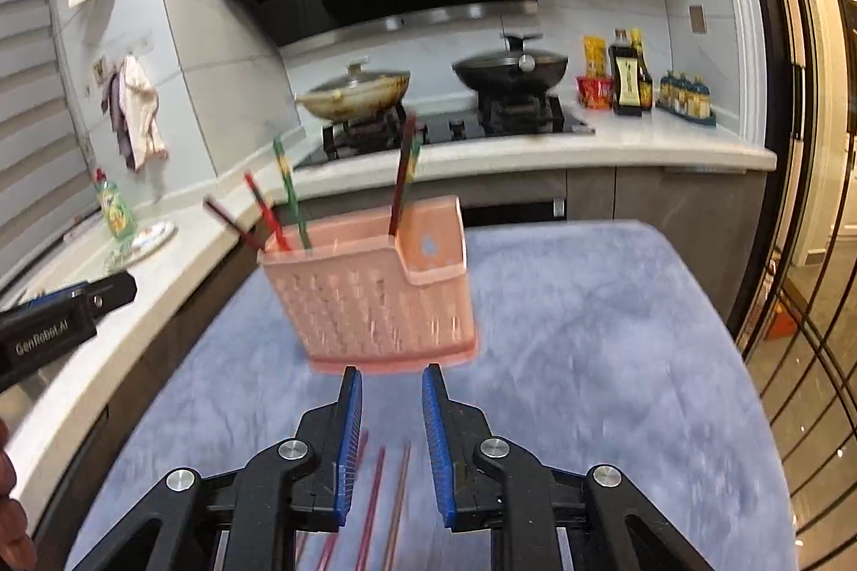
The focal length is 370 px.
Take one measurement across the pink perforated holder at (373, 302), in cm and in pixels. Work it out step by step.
True size: about 16.2 cm
Opposite edges: (355, 212), (381, 372)
Apparent size = sqrt((381 - 355)^2 + (372 - 212)^2) = 162 px
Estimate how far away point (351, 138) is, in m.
0.988
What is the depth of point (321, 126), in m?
1.293
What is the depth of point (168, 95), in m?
0.713
